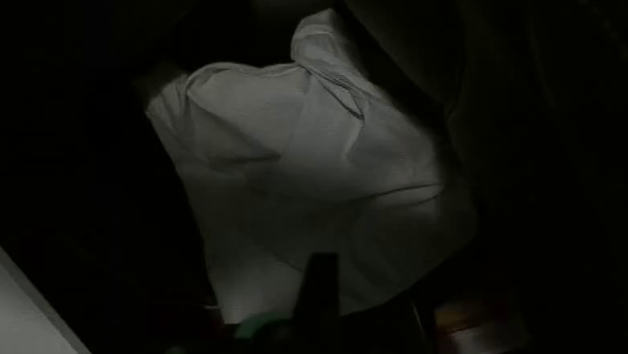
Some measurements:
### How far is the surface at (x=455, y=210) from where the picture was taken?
63.9 cm, roughly.

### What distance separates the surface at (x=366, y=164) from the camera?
Roughly 62.1 cm.

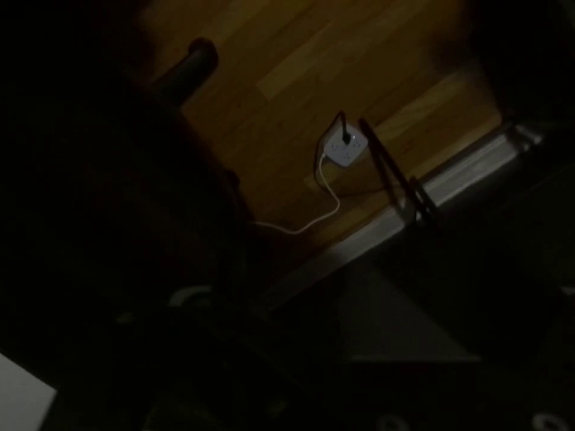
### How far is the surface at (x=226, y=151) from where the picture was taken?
127.1 cm, roughly.

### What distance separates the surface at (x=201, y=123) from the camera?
Roughly 121.7 cm.

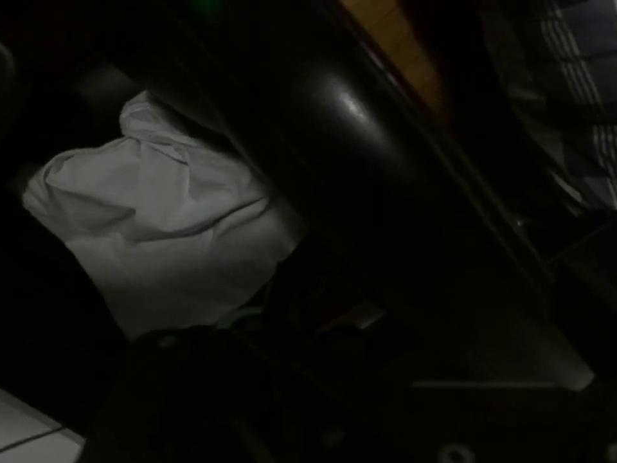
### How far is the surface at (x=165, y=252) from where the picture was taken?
69.3 cm, roughly.

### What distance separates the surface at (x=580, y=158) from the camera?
Roughly 75.2 cm.

